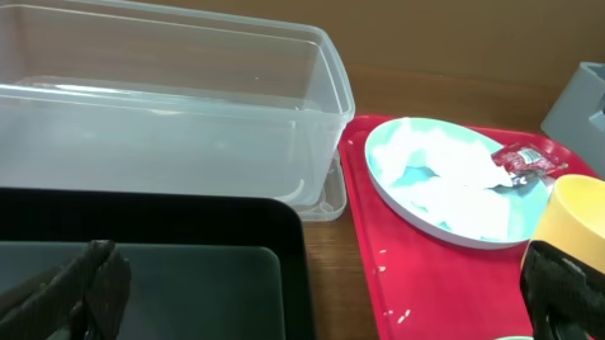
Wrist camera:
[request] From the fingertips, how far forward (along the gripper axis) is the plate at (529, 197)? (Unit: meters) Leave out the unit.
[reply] 0.255
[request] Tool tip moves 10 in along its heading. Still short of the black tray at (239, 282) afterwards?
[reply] nope
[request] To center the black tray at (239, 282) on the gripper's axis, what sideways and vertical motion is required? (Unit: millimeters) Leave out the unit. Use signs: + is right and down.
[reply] -58, 152
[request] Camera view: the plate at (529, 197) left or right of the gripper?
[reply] right
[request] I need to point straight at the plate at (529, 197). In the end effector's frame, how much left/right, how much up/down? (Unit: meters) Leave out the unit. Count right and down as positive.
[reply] 0.200, 0.175
